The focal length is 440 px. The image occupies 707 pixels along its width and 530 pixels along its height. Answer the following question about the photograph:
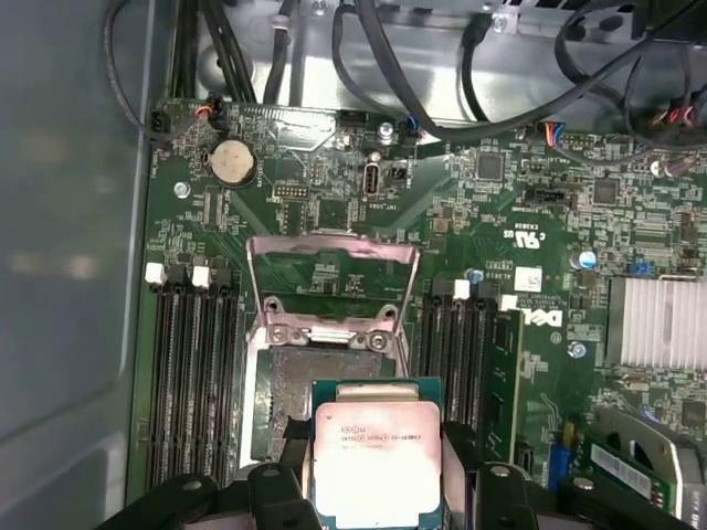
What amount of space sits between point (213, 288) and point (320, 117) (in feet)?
0.317

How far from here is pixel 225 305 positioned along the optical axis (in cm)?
20.5

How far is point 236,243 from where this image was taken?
0.210 metres

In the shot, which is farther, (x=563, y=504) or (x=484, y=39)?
(x=484, y=39)

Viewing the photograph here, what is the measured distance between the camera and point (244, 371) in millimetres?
207

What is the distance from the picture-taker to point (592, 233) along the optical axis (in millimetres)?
214

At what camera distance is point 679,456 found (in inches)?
5.75

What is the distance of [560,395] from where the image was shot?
0.700ft

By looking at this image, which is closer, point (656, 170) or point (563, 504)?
point (563, 504)

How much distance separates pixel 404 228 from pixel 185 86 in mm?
134

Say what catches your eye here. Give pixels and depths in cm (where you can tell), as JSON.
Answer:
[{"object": "cpu", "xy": [378, 451], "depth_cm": 14.8}, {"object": "open socket", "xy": [323, 377]}]

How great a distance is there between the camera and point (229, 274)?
191mm

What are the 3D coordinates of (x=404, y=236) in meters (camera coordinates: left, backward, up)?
(-0.026, -0.212, 0.017)

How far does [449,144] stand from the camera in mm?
213

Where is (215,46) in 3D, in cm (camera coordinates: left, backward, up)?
(6.9, -22.0, 11.4)

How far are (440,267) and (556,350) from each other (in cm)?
7.0

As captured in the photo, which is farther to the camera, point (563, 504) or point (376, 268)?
point (376, 268)

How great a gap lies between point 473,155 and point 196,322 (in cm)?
15.6
